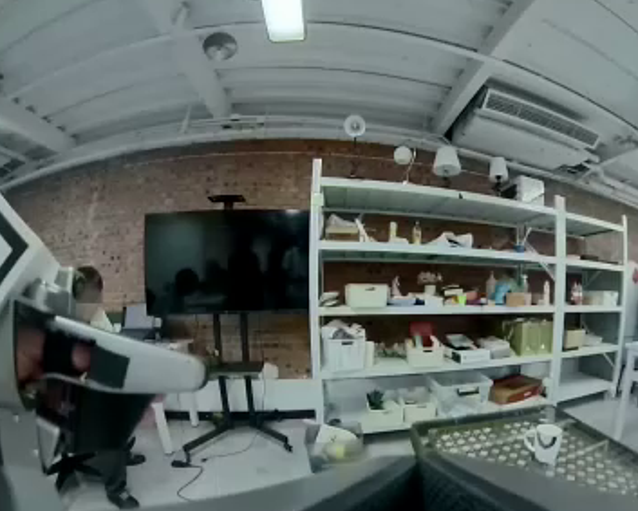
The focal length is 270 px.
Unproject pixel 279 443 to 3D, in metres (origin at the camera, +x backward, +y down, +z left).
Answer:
(-1.844, 1.384, 0.392)

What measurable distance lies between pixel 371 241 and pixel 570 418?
157.2 centimetres

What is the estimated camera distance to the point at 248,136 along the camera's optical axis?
2592 mm

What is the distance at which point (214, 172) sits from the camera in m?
2.663

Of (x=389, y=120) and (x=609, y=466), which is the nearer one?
(x=609, y=466)

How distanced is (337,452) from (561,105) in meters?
3.451

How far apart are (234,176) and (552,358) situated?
3263 millimetres

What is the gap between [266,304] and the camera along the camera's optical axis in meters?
2.015

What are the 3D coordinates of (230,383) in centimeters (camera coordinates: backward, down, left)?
(-233.9, 108.2, 84.1)

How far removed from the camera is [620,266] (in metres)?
1.627

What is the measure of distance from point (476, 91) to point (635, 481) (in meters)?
2.500

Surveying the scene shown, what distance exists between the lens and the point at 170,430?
6.975ft

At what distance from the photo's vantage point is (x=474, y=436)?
2.148 feet

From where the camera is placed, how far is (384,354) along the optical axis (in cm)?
198.7

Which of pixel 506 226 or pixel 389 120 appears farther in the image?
pixel 389 120

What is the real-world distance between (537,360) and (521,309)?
0.479 meters

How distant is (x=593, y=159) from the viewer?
6.766 ft

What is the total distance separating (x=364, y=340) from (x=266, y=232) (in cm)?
103.2

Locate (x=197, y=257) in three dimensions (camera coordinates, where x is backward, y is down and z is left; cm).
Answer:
(-206.1, -0.8, 87.3)

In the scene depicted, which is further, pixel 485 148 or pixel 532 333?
pixel 485 148

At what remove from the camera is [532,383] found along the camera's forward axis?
1.745 metres
